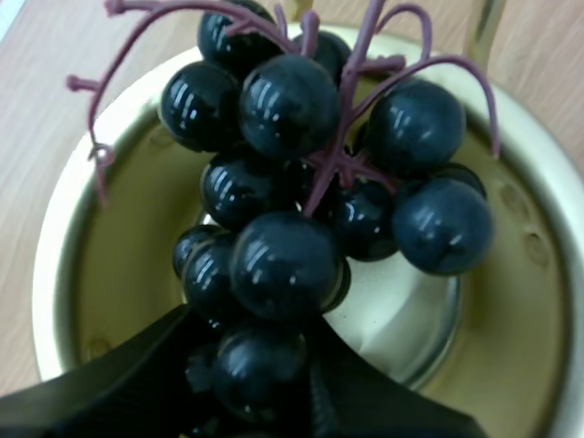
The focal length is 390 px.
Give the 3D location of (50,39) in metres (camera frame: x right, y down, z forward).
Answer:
(-0.127, -0.095, 0.199)

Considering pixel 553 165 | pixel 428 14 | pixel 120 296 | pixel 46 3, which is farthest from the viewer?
pixel 46 3

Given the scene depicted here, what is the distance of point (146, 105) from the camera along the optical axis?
116 millimetres

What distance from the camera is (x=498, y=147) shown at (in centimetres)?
9.8

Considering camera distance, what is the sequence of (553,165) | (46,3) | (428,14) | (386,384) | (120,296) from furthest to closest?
(46,3)
(428,14)
(120,296)
(553,165)
(386,384)

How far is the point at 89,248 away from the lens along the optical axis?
0.130 metres

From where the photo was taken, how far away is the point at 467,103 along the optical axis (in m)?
0.102

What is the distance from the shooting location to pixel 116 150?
120mm

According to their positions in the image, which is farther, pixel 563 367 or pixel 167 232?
pixel 167 232

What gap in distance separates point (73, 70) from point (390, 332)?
7.93 inches

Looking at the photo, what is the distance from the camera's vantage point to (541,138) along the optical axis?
9.4 centimetres

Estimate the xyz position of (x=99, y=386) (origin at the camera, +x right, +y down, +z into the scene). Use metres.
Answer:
(-0.033, 0.029, 0.065)

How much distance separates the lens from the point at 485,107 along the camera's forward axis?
10.1 cm

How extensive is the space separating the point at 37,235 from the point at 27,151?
0.149ft

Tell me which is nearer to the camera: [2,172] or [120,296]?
[120,296]

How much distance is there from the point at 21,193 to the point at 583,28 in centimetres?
27.7

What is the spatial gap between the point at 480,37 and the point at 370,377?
0.508ft

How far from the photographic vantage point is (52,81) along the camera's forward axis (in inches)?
7.85

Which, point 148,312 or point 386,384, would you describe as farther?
point 148,312

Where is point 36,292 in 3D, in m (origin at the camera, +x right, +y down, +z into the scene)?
(-0.082, 0.024, 0.121)

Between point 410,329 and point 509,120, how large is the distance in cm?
9.4

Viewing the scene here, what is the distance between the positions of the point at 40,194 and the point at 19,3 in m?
0.102

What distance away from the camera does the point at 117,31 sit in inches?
7.56
